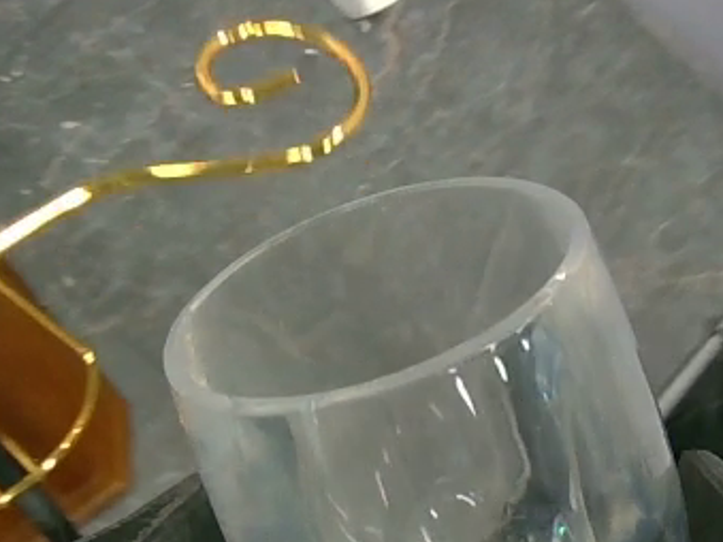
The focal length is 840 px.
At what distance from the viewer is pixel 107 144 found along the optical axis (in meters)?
0.524

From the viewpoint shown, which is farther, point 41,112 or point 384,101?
point 384,101

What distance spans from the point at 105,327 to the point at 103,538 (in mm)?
377

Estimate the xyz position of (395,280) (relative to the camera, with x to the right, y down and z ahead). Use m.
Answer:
(0.006, 0.002, 0.147)

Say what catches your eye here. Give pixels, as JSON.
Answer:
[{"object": "clear wine glass", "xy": [427, 491]}]

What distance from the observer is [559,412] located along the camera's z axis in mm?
102

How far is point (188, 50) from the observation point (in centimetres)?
56.6

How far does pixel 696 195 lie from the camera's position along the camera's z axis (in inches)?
23.14

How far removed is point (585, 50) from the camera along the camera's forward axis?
632 mm

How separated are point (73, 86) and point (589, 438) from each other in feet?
1.623

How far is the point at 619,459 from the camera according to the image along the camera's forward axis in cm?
10.9

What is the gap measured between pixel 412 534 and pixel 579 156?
51.7 cm

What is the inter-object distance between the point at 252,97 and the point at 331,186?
7.7 centimetres

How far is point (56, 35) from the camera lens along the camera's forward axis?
55.3cm

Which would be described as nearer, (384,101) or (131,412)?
(131,412)

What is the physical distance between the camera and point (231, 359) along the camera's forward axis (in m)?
0.131

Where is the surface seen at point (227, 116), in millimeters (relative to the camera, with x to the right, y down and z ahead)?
(-81, -94, 547)
